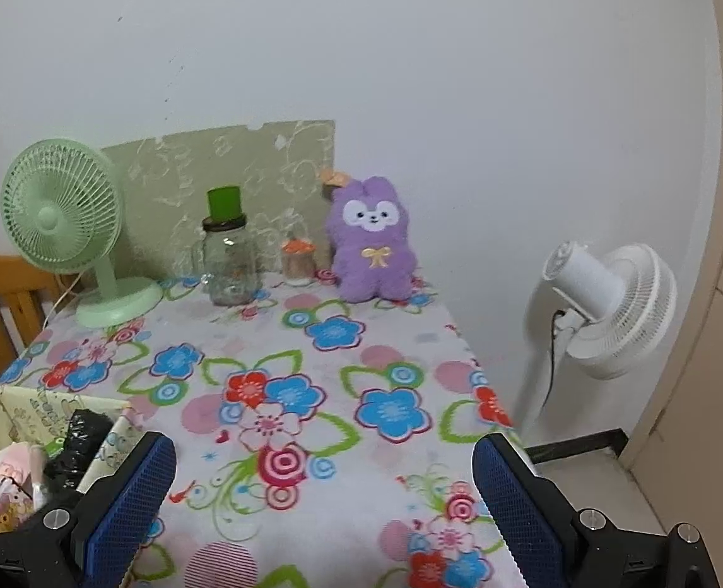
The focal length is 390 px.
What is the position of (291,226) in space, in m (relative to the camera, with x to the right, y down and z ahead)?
(-0.127, -0.126, 0.707)

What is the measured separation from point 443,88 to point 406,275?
35.3 centimetres

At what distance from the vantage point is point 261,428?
365 mm

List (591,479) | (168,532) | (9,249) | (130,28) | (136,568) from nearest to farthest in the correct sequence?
(136,568)
(168,532)
(130,28)
(9,249)
(591,479)

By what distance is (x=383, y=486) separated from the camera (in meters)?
0.31

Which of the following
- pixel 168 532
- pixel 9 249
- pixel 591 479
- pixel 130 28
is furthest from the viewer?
pixel 591 479

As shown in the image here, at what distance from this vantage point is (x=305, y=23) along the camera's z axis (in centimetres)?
54.9

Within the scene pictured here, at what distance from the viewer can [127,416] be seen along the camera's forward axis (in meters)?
0.24

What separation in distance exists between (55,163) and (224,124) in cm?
30.4

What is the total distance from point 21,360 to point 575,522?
69.9cm

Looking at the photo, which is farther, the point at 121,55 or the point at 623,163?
the point at 623,163

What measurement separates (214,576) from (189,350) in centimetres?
32.6

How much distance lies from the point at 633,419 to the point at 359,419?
4.189 feet

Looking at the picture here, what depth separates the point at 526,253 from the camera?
78.6 cm

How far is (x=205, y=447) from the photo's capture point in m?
0.34

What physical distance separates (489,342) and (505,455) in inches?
32.30

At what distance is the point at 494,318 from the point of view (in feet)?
2.78

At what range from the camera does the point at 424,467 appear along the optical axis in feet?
1.07

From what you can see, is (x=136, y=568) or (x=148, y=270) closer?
(x=136, y=568)

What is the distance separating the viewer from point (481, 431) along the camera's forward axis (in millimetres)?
366

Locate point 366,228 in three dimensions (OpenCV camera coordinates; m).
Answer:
(0.008, -0.103, 0.611)

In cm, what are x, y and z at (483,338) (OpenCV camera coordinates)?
(28.3, 9.7, 86.4)
